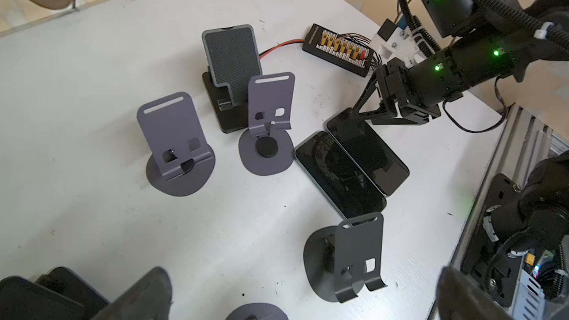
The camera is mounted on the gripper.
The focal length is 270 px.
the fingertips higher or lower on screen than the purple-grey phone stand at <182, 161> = lower
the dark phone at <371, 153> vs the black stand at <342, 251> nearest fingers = black stand
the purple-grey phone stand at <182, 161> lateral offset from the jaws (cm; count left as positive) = 14.6
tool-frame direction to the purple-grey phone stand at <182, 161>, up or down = down
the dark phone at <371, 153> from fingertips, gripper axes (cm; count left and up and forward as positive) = (-10.9, -14.5, 31.6)
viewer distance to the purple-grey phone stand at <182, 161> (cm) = 31.8
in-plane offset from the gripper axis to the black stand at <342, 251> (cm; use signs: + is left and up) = (-3.8, -13.9)
